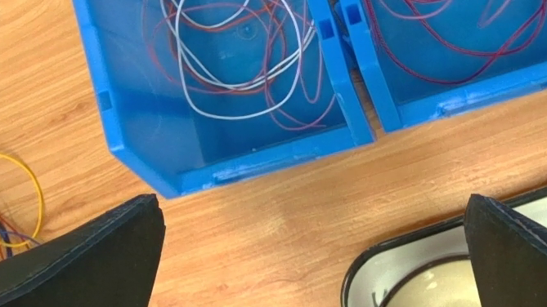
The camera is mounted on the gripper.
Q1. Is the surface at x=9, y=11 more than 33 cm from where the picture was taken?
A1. yes

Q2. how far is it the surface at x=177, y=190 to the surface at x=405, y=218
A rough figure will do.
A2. Roughly 17 cm.

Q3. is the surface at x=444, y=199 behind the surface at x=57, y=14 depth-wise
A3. no

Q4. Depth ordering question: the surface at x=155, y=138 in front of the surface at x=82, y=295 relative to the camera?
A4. no

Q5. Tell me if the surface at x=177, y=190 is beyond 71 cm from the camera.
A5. no

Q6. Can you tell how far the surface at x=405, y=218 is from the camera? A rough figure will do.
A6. 39 cm or so.

